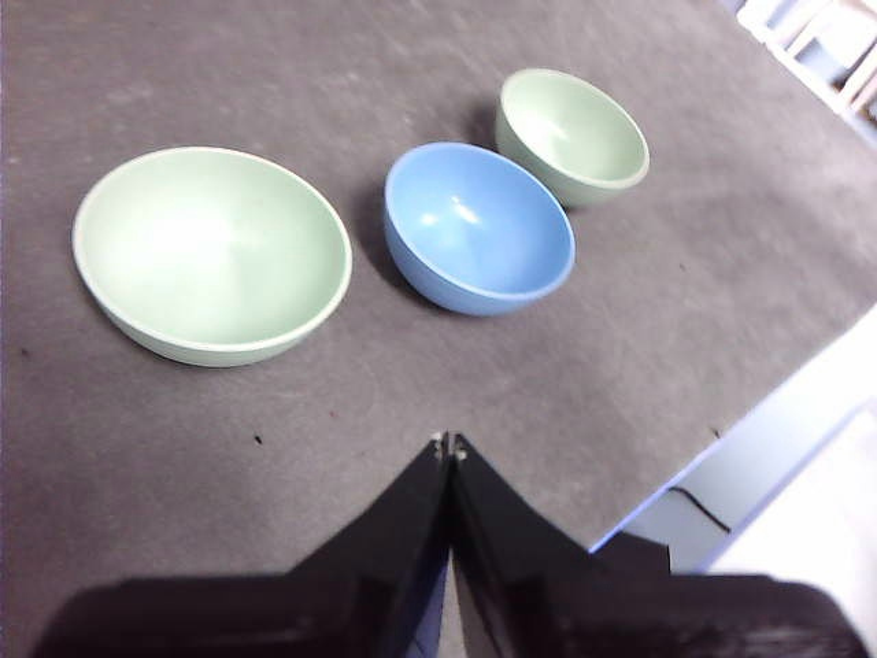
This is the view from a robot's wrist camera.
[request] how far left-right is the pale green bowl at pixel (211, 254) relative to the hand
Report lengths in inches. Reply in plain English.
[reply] Just about 5.8 inches to the left.
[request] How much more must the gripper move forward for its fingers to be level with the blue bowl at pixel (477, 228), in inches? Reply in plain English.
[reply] 14.2 inches along the approach axis.
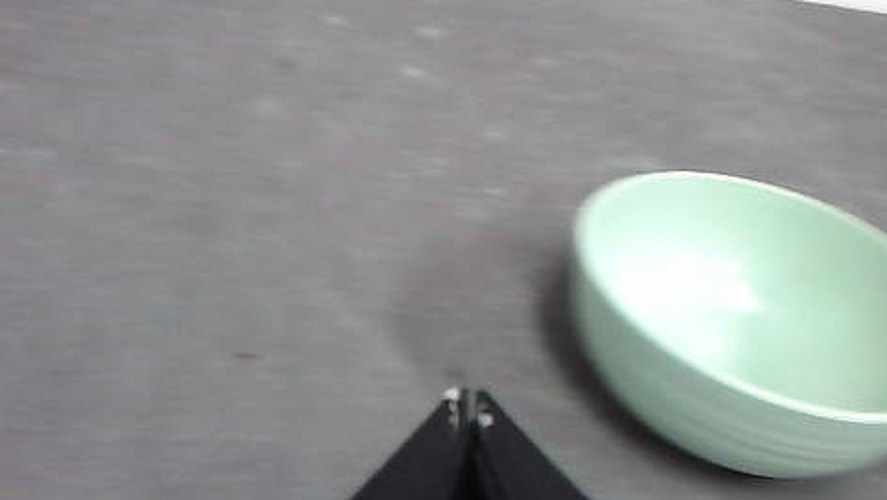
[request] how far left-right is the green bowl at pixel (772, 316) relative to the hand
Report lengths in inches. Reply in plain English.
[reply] Just about 4.9 inches to the right.
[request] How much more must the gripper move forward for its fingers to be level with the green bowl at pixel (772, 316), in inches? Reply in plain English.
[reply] 8.2 inches along the approach axis.
